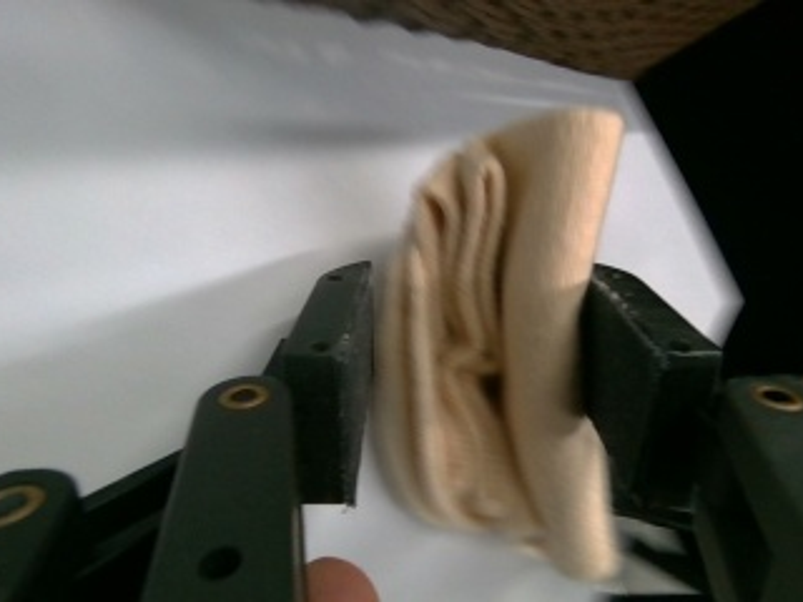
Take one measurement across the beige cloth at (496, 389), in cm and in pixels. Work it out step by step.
Real size ≈ 7.7 cm
Opposite edges: (495, 529), (499, 130)
Size in pixels = sqrt((499 - 495)^2 + (529 - 130)^2) = 399 px
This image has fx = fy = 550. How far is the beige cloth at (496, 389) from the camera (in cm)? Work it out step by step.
Depth = focal length * real size / size in pixels = 550 * 7.7 / 399 = 10.6 cm
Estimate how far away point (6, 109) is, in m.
0.079
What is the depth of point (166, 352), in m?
0.084
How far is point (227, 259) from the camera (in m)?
0.098
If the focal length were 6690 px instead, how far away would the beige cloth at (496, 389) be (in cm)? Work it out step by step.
Depth = focal length * real size / size in pixels = 6690 * 7.7 / 399 = 129.1 cm
